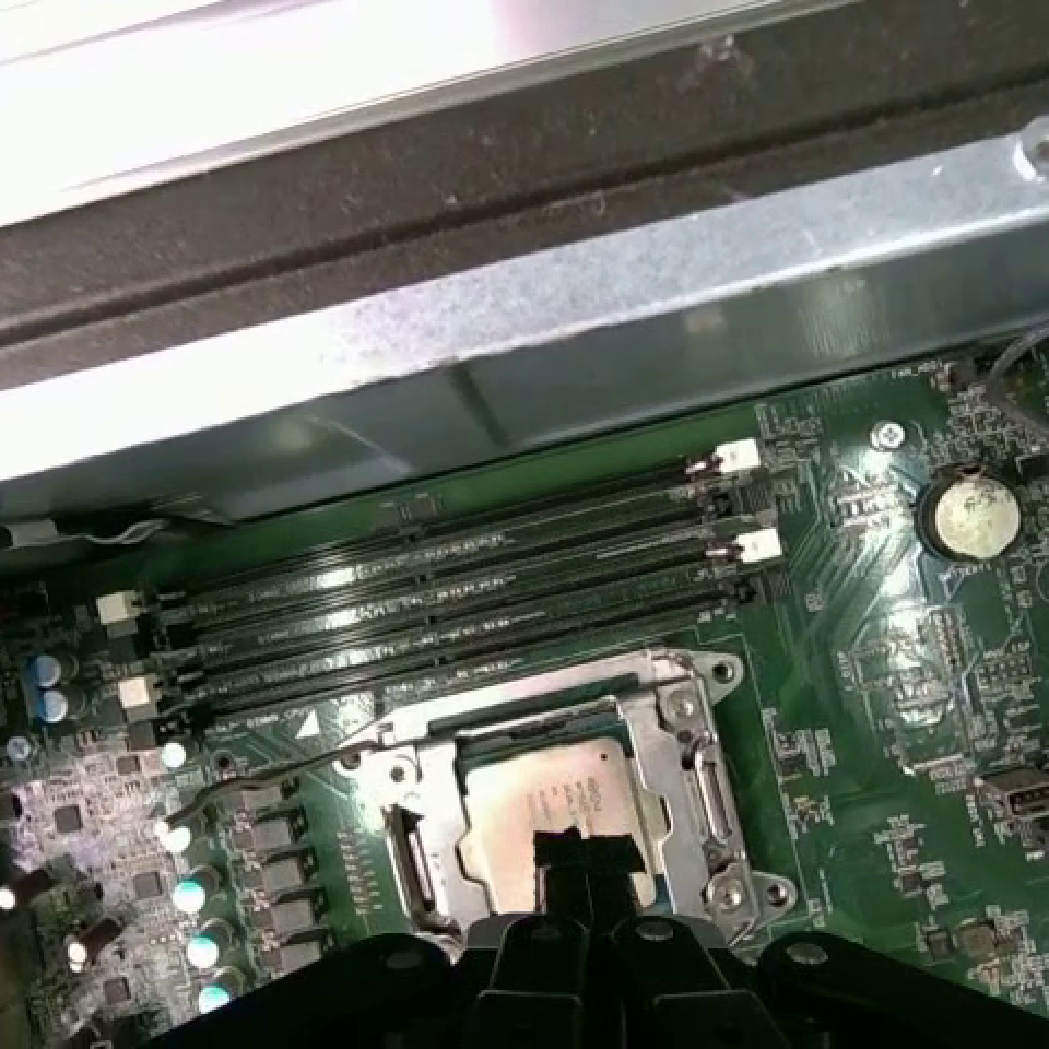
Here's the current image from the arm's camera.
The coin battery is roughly 2.4 centimeters across.
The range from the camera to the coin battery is 20.2 centimeters.
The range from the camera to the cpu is 20.4 centimeters.
